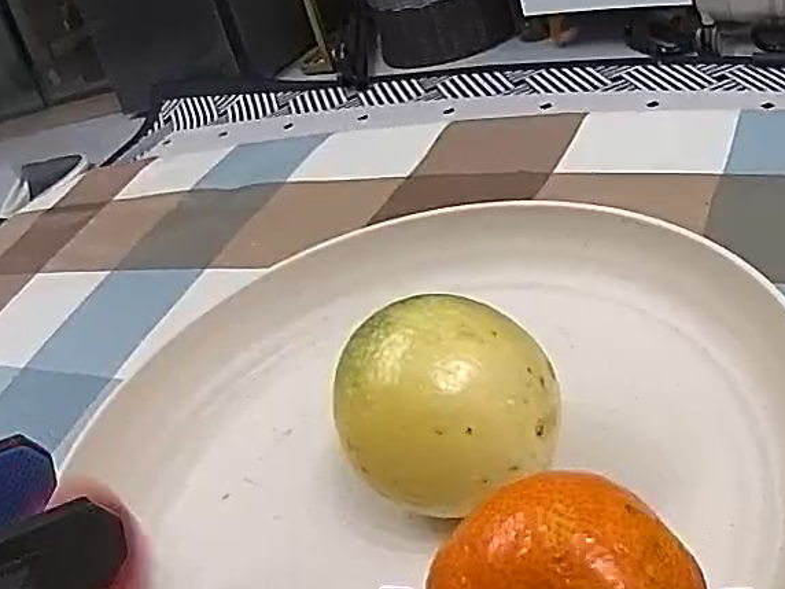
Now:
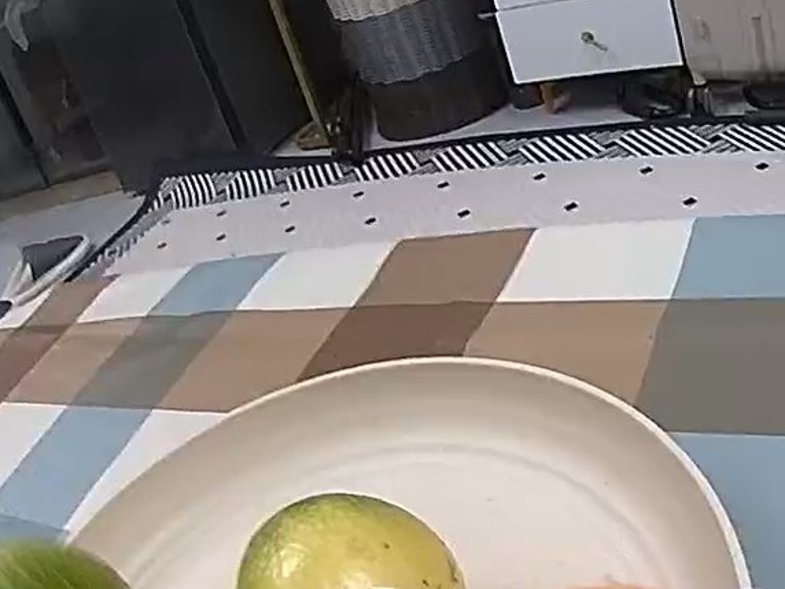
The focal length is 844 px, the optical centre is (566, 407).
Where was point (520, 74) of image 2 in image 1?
[529, 6]
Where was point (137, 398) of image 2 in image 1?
[187, 261]
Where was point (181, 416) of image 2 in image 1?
[236, 272]
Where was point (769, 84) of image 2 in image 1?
[776, 27]
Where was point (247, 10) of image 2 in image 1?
out of view
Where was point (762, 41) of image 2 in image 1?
out of view
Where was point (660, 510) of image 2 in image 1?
[739, 330]
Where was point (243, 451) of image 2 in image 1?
[315, 289]
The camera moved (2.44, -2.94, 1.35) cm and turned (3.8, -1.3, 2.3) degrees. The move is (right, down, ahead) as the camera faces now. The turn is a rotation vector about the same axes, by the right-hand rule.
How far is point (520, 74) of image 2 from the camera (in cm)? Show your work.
Match in image 1: (529, 6)
Lens distortion: too large to triangulate
Depth ≈ 159.7 cm
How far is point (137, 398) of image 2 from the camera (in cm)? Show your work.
Match in image 1: (187, 261)
Lens distortion: too large to triangulate
Depth ≈ 31.8 cm
